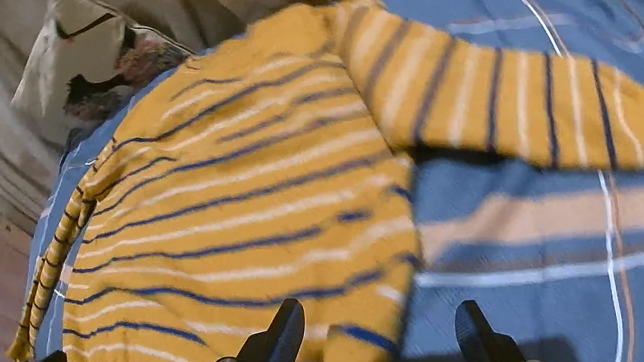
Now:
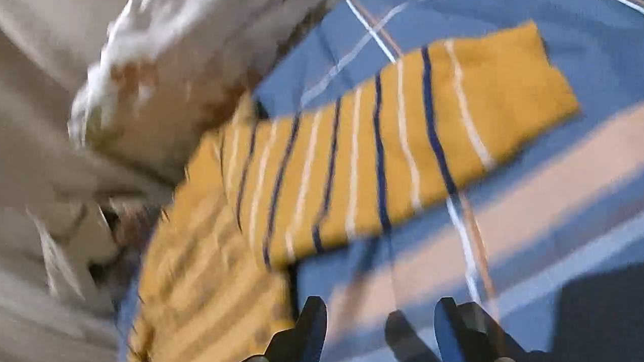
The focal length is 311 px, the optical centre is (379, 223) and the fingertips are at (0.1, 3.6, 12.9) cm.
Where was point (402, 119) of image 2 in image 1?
[576, 98]
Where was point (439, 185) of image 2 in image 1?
[603, 158]
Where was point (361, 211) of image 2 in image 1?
[534, 142]
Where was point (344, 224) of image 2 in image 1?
[517, 143]
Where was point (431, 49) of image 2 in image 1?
[600, 66]
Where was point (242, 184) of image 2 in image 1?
[383, 56]
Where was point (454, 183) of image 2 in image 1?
[617, 163]
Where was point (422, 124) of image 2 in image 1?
[595, 111]
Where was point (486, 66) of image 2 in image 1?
[638, 103]
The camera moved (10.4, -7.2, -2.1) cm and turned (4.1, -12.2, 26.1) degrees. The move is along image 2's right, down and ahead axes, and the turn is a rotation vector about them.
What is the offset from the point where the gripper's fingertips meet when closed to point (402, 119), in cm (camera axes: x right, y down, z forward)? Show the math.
Match in image 1: (576, 98)
Lens distortion: too large to triangulate
Estimated depth ≈ 16.8 cm
Right of the camera ≈ 1.3 cm
Down from the camera ≈ -5.8 cm
Offset = (right, down, depth) - fingertips = (1.3, -5.8, 16.8) - (0.1, 3.6, 12.9) = (1.2, -9.4, 3.9) cm
Between the fingers? no
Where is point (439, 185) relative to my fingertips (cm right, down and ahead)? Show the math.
Match in image 1: (603, 158)
Lens distortion: too large to triangulate
Estimated depth ≈ 14.3 cm
Right of the camera = (x - centre x) × depth / focal length = (439 - 379) × 14.3 / 311 = 2.8 cm
Down from the camera = (y - centre y) × depth / focal length = (185 - 223) × 14.3 / 311 = -1.7 cm
Offset = (right, down, depth) - fingertips = (2.8, -1.7, 14.3) - (0.1, 3.6, 12.9) = (2.7, -5.3, 1.4) cm
Between the fingers? no
